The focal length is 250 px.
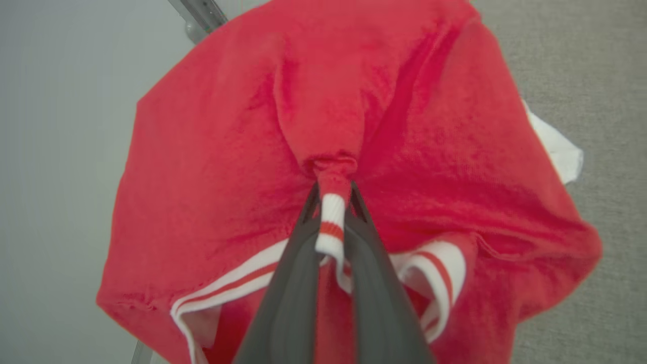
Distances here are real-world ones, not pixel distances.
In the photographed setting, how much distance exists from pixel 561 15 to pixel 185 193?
278 millimetres

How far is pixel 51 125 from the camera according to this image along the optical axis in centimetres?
32.8

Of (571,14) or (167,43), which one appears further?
(167,43)

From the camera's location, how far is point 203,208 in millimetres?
116

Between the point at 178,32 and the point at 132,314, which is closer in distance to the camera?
the point at 132,314

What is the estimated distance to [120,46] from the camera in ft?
1.313

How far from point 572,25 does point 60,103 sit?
58.1 centimetres

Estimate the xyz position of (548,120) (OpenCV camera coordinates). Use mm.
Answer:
(136, -33, 144)

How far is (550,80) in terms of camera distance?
0.153 metres

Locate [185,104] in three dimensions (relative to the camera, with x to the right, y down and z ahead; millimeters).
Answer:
(-72, -36, 126)

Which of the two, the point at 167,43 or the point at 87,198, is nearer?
the point at 87,198

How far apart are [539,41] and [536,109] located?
0.060 m

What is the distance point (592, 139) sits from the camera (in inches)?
5.25

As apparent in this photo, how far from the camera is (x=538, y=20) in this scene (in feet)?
0.566

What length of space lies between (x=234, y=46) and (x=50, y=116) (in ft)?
1.294

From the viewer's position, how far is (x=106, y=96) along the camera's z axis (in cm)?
39.1

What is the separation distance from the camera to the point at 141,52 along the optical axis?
0.437 meters
